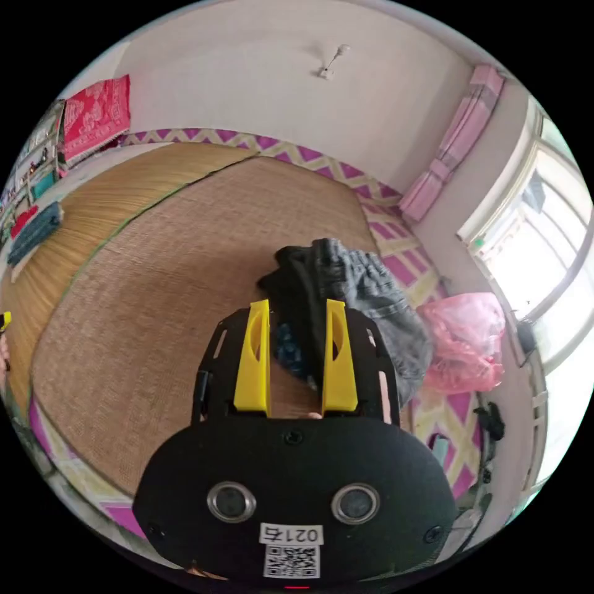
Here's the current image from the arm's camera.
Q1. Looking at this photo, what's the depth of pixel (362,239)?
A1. 33.1 inches.

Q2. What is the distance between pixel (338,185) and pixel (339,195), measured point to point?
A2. 12.1 inches.

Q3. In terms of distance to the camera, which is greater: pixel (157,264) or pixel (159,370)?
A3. Pixel (157,264).

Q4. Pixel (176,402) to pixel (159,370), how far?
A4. 2.7 inches.

